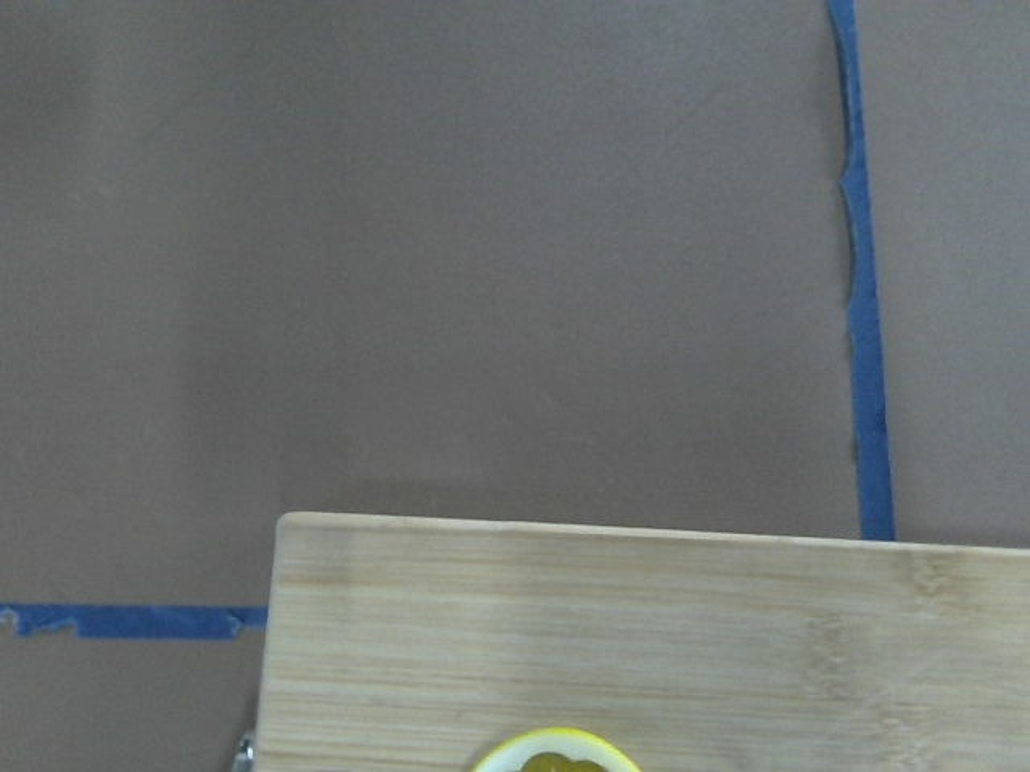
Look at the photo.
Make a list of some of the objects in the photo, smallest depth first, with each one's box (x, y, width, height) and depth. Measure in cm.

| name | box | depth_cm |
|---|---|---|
| wooden cutting board | [258, 513, 772, 259] | 20.9 |
| blue tape | [0, 603, 267, 37] | 23.3 |
| blue tape | [827, 0, 68, 540] | 23.5 |

